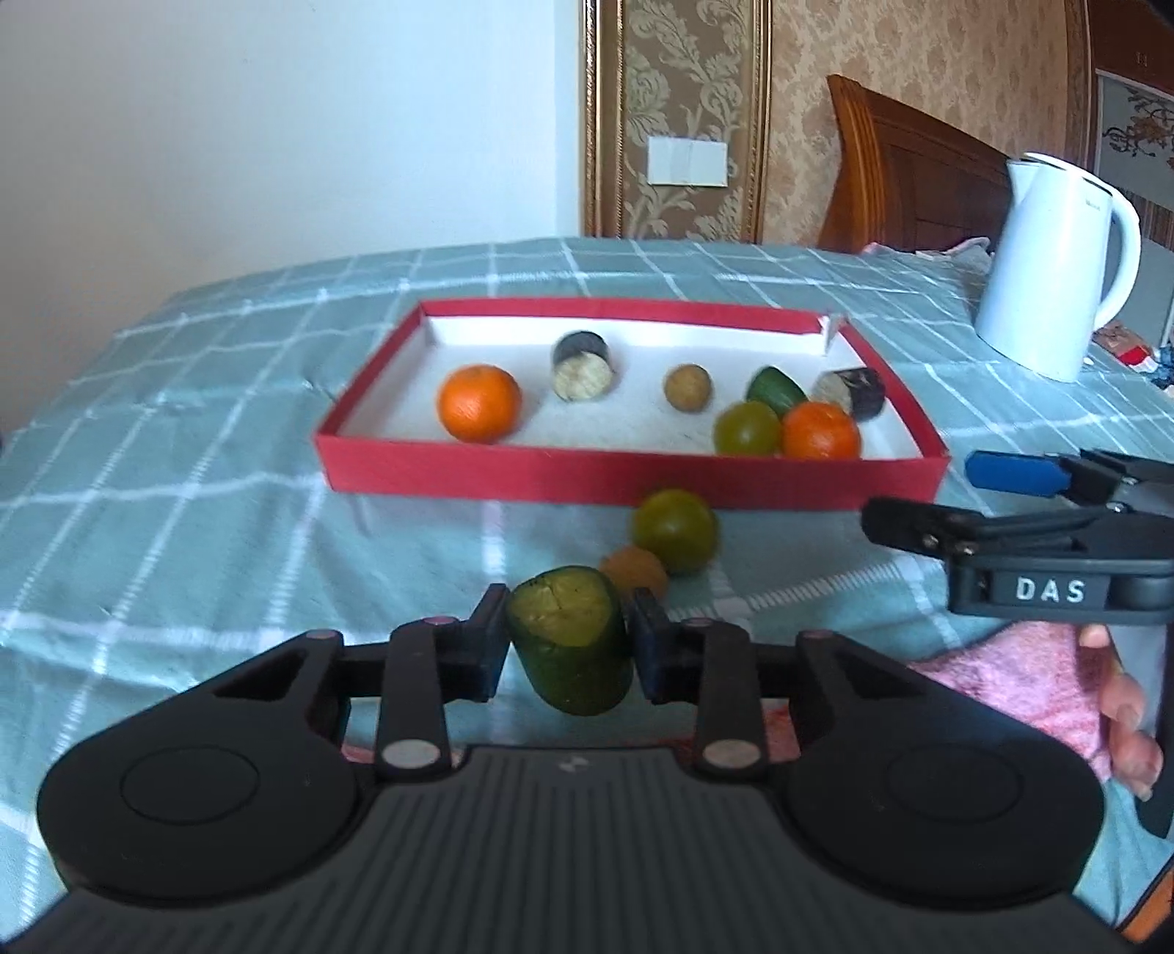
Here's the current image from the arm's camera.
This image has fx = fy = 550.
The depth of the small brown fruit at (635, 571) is 7.6 inches.
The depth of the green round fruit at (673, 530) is 8.0 inches.
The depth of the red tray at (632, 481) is 9.4 inches.
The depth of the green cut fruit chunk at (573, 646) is 5.0 inches.
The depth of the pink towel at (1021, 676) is 5.7 inches.
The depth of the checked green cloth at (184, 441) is 11.6 inches.
